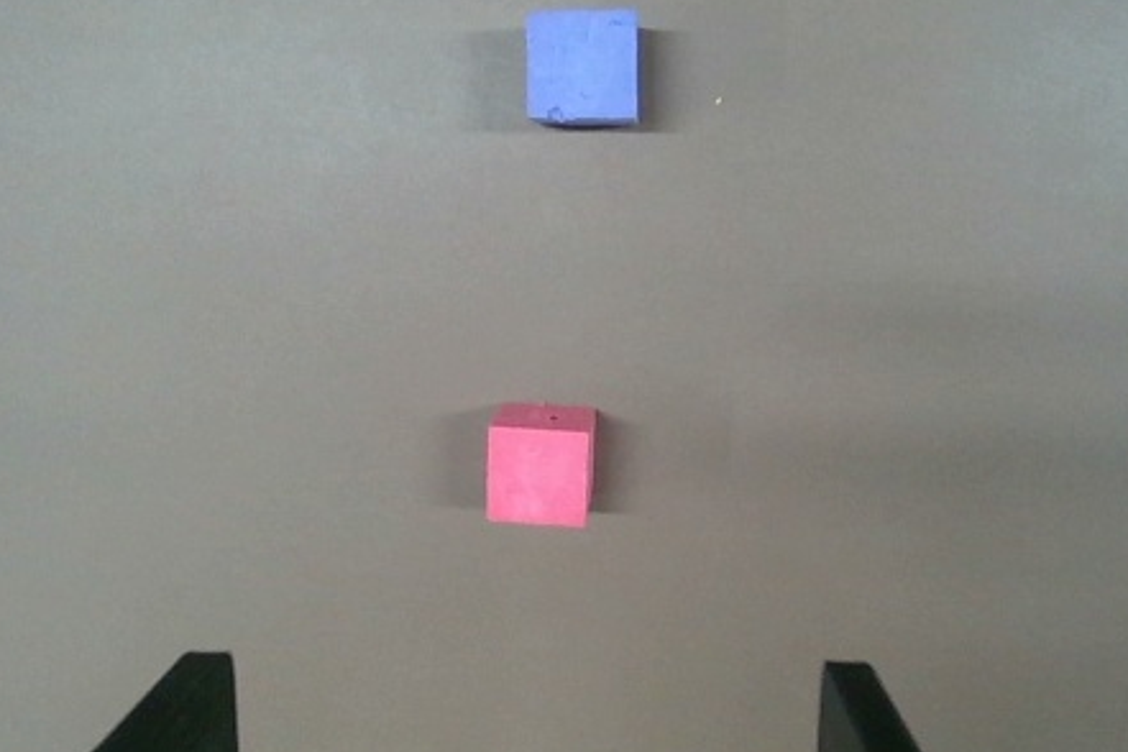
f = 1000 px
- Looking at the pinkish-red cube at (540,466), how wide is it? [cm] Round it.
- Close to 6 centimeters.
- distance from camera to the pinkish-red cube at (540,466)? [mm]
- About 588 millimeters.
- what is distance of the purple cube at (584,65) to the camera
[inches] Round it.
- 22 inches, roughly.
